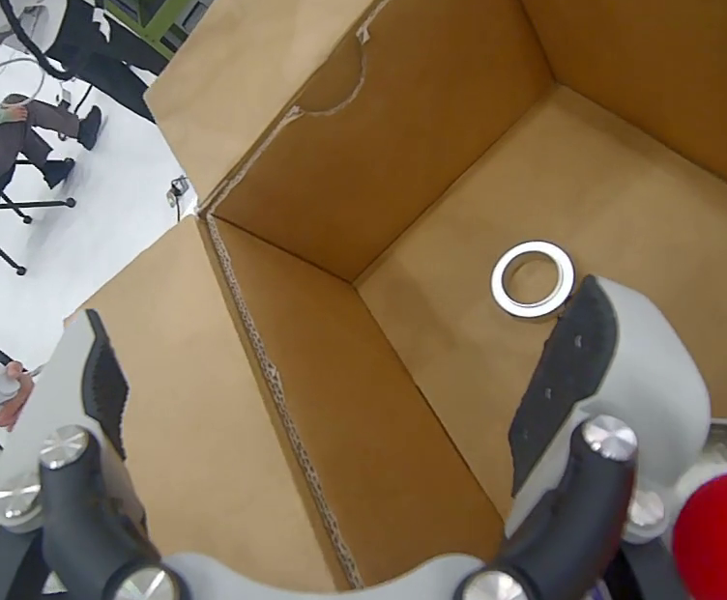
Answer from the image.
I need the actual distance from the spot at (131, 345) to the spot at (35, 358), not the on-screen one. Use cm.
Roughly 220.4 centimeters.

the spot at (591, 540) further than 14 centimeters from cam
nope

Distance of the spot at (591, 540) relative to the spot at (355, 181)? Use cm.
Approximately 27.8 centimeters.

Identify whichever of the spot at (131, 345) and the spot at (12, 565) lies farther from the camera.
The spot at (131, 345), it's more distant.

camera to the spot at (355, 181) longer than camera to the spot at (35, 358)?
nope

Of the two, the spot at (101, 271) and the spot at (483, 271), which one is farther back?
The spot at (101, 271), I'd say.

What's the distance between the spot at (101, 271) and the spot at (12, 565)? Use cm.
Somewhere around 212.7 centimeters.

